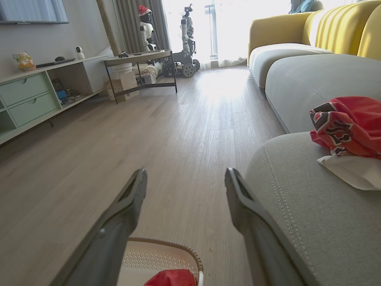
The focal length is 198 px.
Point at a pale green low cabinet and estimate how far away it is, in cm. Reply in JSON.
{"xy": [10, 103], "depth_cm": 136.7}
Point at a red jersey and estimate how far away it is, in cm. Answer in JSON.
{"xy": [367, 128], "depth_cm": 27.6}
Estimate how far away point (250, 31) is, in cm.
263.4
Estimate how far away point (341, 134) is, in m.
0.286
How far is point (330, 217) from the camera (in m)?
0.261
